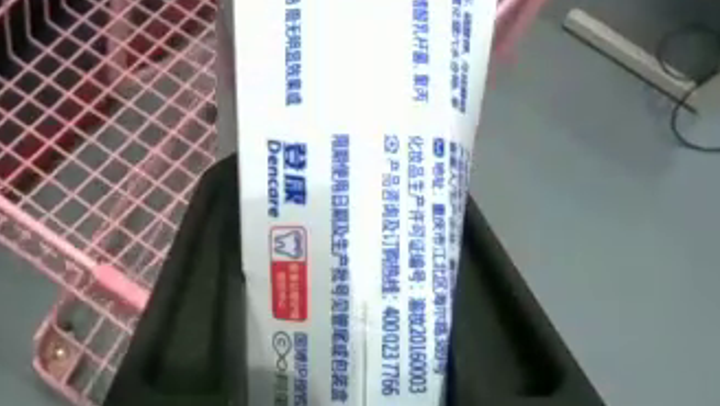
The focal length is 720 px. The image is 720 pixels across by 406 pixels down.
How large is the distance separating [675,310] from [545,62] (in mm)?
524

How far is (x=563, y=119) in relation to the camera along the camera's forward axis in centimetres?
145.0

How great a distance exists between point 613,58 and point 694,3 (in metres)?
0.27

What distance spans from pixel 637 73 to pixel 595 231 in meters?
0.38

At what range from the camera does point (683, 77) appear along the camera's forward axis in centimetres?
154.0

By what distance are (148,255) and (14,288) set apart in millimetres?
214

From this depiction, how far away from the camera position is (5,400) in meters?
1.01

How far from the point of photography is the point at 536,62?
149.6cm

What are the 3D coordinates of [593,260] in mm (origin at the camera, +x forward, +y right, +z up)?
(1336, 398, -102)

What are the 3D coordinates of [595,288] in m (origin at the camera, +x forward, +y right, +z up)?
(1.314, 0.395, -0.149)

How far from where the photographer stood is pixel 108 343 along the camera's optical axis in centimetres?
103.7

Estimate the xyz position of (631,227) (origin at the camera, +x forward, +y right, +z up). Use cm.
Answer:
(138.3, 47.6, -4.5)

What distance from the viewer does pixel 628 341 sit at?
1.28 metres

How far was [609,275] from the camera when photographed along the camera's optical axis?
133.0 centimetres

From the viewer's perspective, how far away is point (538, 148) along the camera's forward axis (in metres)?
1.41

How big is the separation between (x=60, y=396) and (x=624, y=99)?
117.6 centimetres

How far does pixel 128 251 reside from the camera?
43.82 inches
